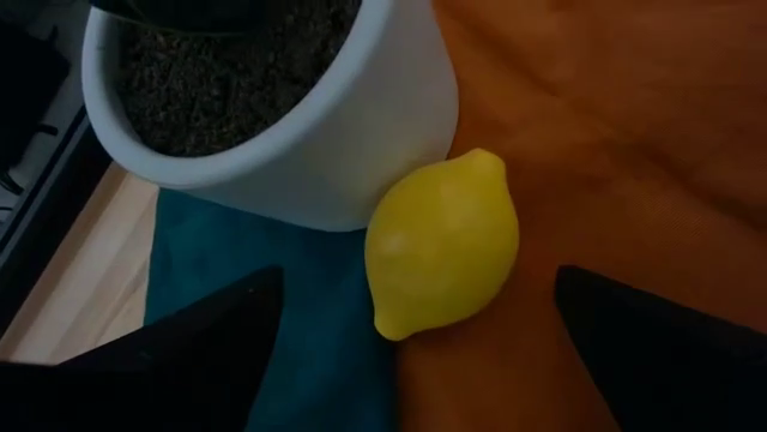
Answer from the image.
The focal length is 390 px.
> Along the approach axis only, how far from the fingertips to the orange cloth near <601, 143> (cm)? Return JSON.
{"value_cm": 2.0}
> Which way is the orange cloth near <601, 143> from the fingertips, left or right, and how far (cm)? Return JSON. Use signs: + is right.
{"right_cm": 5.4}
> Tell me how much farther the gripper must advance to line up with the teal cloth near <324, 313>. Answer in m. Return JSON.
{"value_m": 0.026}
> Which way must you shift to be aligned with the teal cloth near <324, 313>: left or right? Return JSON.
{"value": "left"}
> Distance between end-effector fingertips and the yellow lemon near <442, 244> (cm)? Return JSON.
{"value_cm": 1.5}
